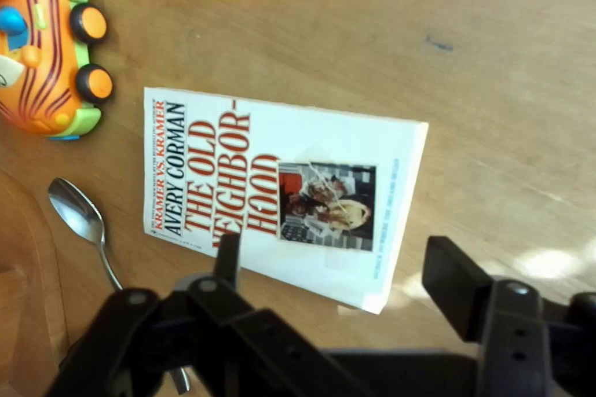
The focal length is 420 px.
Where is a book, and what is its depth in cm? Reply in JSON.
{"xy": [318, 139], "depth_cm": 23.5}
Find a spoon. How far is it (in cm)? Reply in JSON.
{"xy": [77, 211], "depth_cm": 35.9}
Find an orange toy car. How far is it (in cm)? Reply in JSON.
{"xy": [43, 69], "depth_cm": 29.9}
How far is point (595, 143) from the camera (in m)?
0.187
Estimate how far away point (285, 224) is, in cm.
25.6
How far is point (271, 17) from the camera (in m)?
0.257
